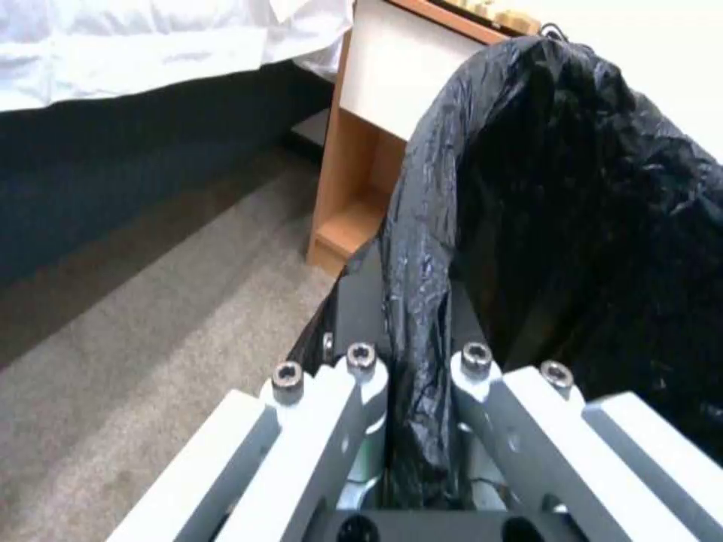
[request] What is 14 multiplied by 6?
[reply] 14 multiplied by 6 is 84.
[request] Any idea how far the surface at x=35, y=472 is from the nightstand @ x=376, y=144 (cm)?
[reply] 80.4
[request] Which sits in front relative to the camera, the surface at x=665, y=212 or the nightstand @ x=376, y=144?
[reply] surface at x=665, y=212
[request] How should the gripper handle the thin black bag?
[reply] Grip it firmly by a bunched-up fold and move slowly so it doesn't tear.
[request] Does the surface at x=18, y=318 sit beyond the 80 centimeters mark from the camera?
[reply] no
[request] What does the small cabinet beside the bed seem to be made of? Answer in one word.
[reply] Wood
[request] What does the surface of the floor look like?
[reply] Speckled, greyish-beige carpet
